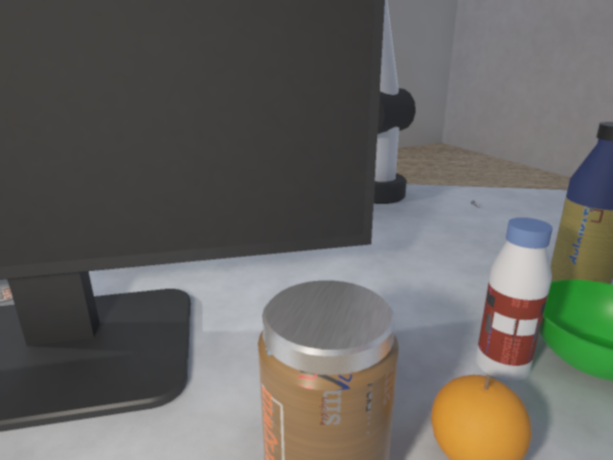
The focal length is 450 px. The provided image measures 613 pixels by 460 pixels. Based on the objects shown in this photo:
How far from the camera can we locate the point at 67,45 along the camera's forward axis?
1.010 ft

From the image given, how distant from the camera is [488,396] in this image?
274 millimetres

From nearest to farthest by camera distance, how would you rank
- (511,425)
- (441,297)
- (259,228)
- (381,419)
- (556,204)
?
(381,419)
(511,425)
(259,228)
(441,297)
(556,204)

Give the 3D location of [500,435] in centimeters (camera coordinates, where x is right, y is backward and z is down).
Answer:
(11.2, -26.1, 11.9)

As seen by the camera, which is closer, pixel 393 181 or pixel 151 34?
pixel 151 34

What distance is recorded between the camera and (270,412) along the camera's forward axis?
24.5cm

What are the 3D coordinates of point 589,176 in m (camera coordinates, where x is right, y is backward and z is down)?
(0.265, -0.423, -0.050)

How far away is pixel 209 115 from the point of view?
344 mm

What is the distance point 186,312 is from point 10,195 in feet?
0.60

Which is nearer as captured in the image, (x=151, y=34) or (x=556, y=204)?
(x=151, y=34)

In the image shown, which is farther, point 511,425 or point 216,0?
point 216,0

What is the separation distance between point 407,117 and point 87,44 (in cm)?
53.4

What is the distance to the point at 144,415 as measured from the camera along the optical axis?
1.095 feet

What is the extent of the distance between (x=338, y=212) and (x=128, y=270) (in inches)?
11.47

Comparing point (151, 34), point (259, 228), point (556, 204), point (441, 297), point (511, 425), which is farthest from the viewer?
point (556, 204)

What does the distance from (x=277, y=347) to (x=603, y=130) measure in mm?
374

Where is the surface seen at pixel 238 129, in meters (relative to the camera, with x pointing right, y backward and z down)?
(-0.053, -0.353, -0.078)

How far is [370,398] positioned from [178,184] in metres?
0.22

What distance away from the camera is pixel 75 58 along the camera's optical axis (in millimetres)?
312

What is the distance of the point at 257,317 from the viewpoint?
1.481 feet

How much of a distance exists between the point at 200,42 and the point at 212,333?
25.4 centimetres

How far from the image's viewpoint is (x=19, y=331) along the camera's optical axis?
1.362ft

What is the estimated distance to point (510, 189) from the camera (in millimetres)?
838
